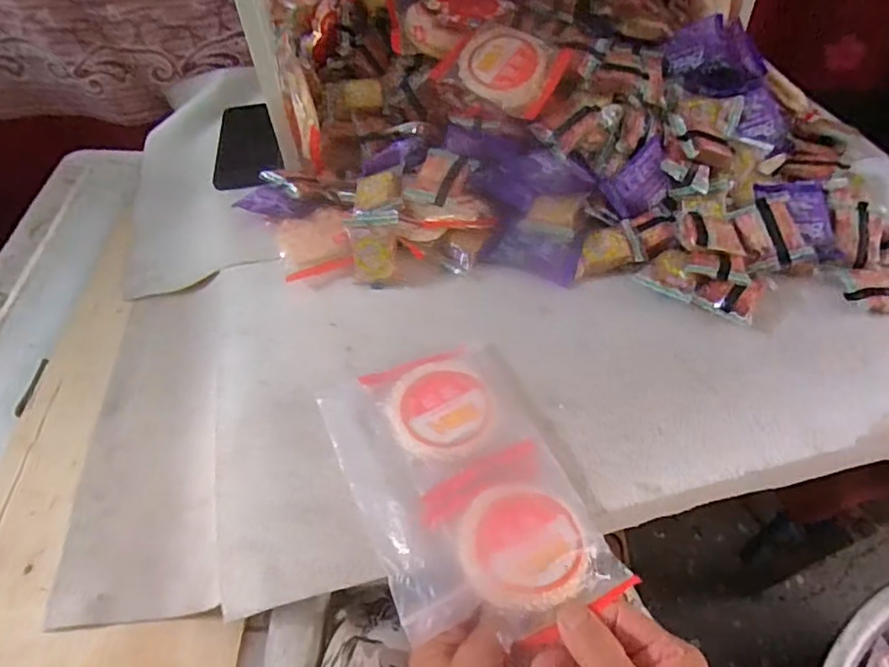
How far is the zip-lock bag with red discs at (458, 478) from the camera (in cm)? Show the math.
Opposite edges: (423, 358), (533, 637)
Physical size ≈ 19.8 cm
Size in the image = √((533 - 423)² + (637 - 358)²) = 300 px
Focal length ≈ 570 px
Distance from the camera = focal length · physical size / size in the image = 570 · 19.8 / 300 = 37.6 cm
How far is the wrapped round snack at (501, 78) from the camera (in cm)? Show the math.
Opposite edges: (452, 50), (550, 99)
Physical size ≈ 10.3 cm
Size in the image = √((550 - 452)² + (99 - 50)²) = 110 px
Distance from the camera = focal length · physical size / size in the image = 570 · 10.3 / 110 = 53.4 cm
